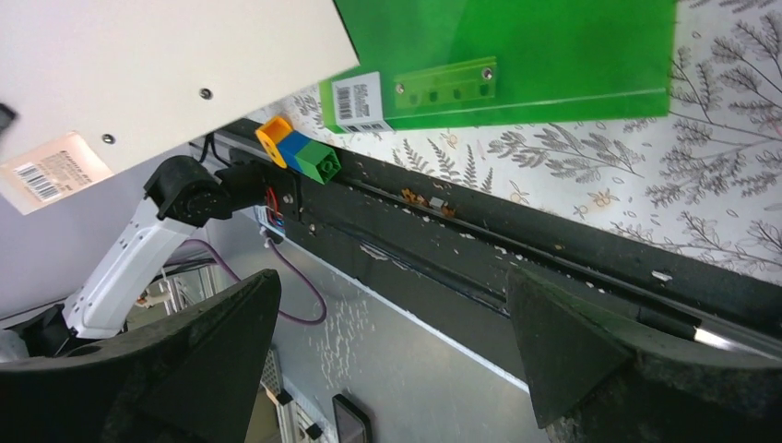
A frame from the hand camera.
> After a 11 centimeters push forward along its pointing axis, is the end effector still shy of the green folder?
Yep
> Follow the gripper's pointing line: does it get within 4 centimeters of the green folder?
Nope
